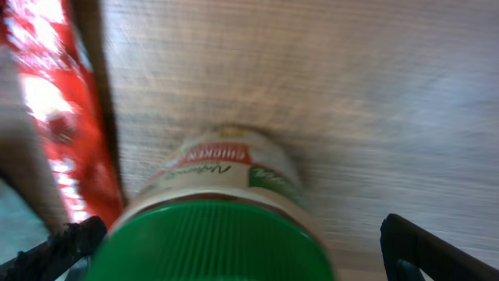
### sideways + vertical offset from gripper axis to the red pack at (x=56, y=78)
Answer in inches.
Move the gripper 3 inches to the left and 2 inches up.

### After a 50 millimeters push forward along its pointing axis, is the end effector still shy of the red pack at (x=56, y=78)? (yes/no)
No.

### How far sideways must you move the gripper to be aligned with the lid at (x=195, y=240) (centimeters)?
Left 1 centimeter.

